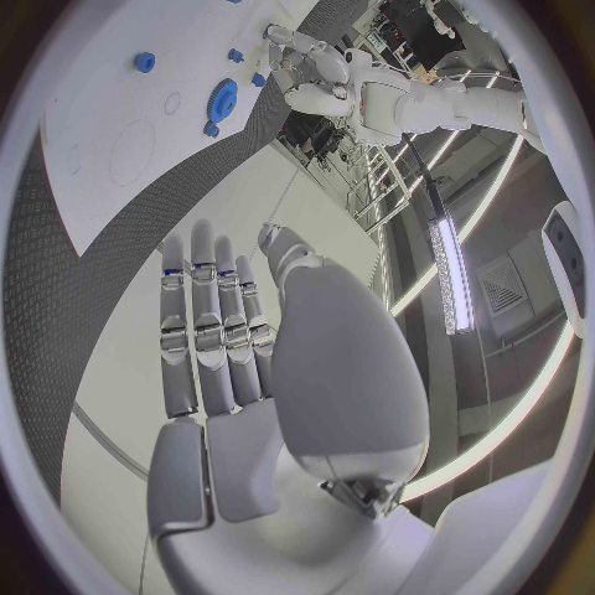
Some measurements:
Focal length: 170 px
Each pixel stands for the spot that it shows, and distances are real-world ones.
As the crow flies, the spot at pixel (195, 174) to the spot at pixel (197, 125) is 11.4cm.
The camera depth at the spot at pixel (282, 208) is 130.5cm.
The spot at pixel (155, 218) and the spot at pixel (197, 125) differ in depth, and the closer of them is the spot at pixel (197, 125).
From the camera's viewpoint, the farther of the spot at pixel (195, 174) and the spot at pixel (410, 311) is the spot at pixel (410, 311).
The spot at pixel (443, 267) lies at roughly 49.0cm from the camera.
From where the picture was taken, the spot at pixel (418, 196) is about 247.4cm away.
